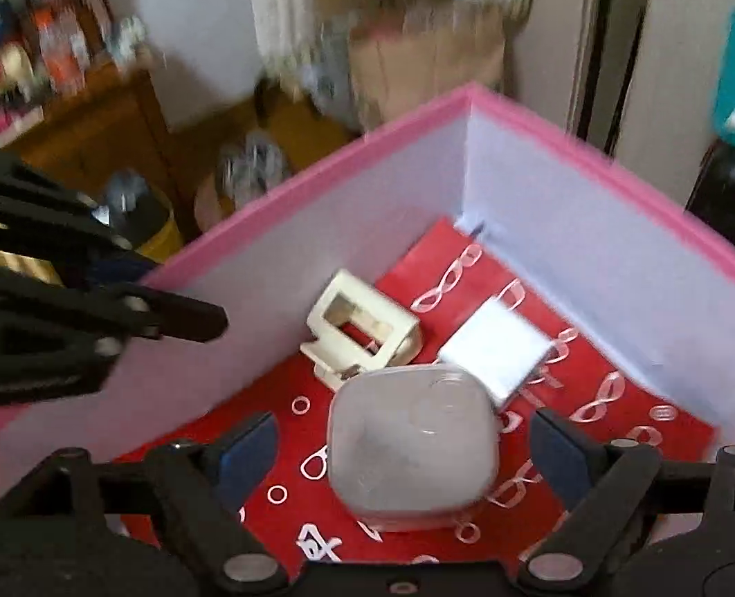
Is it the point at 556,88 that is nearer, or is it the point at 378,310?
the point at 378,310

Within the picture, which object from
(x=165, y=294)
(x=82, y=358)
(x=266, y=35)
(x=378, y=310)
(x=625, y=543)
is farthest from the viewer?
(x=266, y=35)

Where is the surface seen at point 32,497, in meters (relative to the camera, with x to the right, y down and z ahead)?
(-0.056, 0.033, 0.068)

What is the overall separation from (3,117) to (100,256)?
1017 millimetres

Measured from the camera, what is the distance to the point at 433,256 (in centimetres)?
31.5

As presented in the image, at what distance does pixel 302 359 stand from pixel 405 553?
4.93 inches

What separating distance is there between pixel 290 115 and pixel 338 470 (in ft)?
5.040

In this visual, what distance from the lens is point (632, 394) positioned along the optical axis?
0.816 ft

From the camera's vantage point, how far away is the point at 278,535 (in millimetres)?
231

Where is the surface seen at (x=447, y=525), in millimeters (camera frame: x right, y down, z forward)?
(36, 105, 220)

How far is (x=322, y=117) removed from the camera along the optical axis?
1567mm

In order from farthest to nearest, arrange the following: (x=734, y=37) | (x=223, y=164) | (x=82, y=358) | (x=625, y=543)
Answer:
(x=223, y=164) → (x=734, y=37) → (x=82, y=358) → (x=625, y=543)

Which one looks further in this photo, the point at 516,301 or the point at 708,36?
the point at 708,36

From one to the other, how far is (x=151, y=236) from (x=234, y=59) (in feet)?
2.415

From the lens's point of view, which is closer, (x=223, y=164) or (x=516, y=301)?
(x=516, y=301)

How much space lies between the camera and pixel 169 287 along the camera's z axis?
216mm

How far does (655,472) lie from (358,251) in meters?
0.228

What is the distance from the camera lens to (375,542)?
8.79 inches

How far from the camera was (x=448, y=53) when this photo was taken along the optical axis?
947 millimetres

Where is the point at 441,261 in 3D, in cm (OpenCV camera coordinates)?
(4.5, -2.2, 31.2)

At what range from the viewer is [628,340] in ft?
0.859

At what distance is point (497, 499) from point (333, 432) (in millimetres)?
84

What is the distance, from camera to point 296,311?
289 mm
